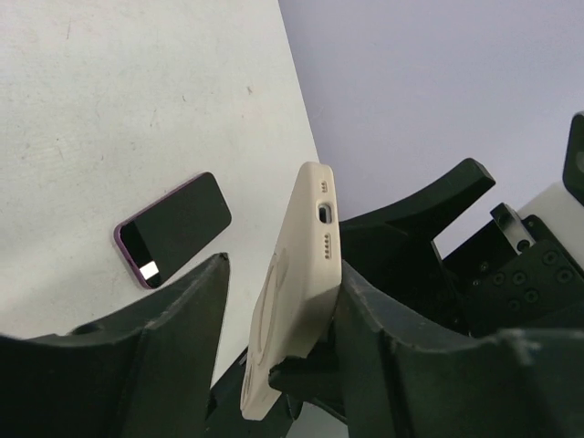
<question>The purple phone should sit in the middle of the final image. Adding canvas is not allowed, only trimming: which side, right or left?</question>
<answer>Right</answer>
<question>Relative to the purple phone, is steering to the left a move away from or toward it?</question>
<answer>Toward</answer>
